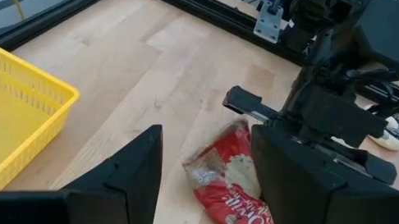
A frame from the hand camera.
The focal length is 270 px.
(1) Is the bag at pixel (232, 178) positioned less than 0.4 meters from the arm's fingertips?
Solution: yes
